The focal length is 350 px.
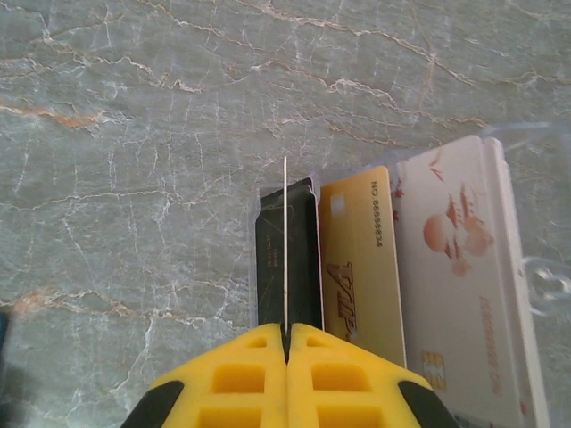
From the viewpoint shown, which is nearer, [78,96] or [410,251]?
[410,251]

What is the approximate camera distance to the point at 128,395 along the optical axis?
17.2cm

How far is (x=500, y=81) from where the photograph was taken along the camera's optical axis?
222 mm

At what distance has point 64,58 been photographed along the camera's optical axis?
201 millimetres

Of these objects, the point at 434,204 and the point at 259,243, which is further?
the point at 259,243

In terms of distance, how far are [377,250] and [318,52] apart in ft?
0.467

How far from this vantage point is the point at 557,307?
0.651 ft

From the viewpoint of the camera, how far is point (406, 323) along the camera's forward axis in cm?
12.6

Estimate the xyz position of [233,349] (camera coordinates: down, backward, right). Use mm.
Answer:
(30, -76, -12)

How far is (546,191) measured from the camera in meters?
0.211

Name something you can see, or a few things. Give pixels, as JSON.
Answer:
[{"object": "thin card", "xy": [285, 232]}]

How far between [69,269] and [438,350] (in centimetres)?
17.8

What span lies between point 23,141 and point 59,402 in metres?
0.138

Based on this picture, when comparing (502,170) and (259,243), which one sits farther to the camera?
(259,243)

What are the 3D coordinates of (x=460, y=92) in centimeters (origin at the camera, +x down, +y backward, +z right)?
(-7.5, -21.8, 10.8)

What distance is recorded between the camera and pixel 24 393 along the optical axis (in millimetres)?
169

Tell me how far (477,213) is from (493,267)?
0.056ft

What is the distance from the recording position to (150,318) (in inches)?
7.07
